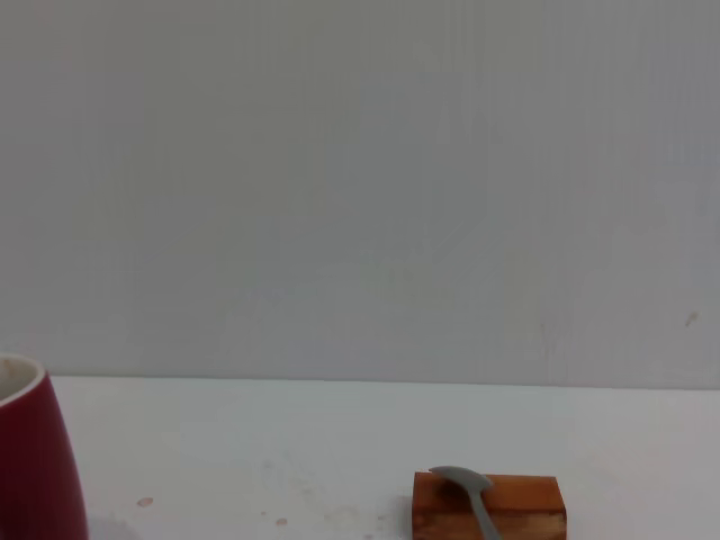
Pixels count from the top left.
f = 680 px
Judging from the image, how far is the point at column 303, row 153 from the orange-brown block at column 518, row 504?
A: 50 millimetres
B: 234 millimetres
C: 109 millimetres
B: 234 millimetres
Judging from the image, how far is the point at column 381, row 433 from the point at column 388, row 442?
12 millimetres.
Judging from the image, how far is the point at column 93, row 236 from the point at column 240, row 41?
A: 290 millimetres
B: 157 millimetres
B: 157 millimetres
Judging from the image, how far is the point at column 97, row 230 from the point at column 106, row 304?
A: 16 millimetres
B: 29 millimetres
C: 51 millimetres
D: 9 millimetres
C: 51 millimetres
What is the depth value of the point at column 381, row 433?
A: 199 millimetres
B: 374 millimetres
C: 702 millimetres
B: 374 millimetres
